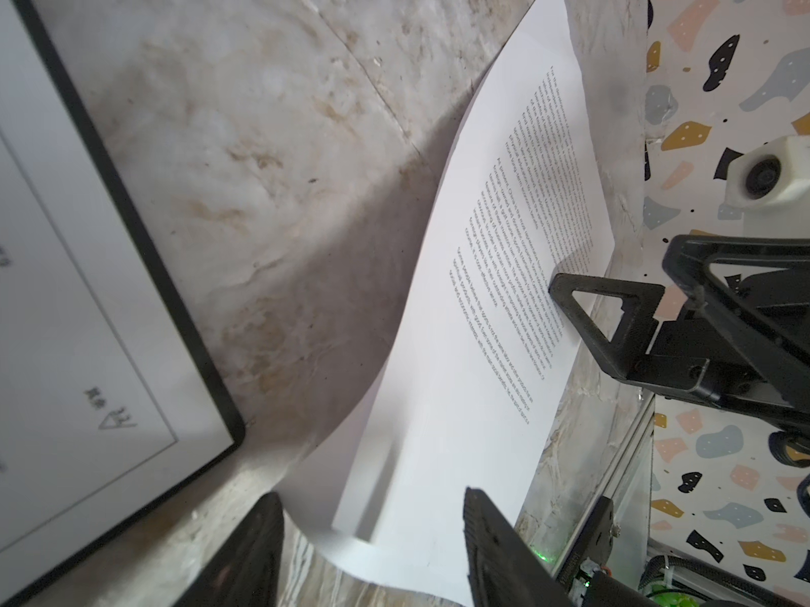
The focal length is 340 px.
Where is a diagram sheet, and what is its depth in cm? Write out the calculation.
Location: (27, 315)
Opposite edges: (70, 78), (70, 568)
Size in the image = 568 − 78 = 490 px
Actual size ≈ 10.4 cm
Depth = focal length × actual size ÷ size in the image = 340 × 10.4 ÷ 490 = 7.2 cm
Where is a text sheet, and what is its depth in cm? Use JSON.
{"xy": [463, 368], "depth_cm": 17.7}
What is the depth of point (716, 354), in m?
0.190
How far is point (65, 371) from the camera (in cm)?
7.7
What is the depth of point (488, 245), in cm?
18.4
